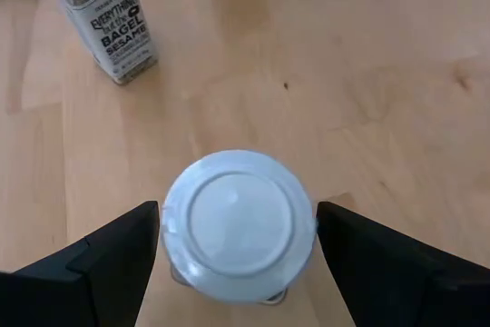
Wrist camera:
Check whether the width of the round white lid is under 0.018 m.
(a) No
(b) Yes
a
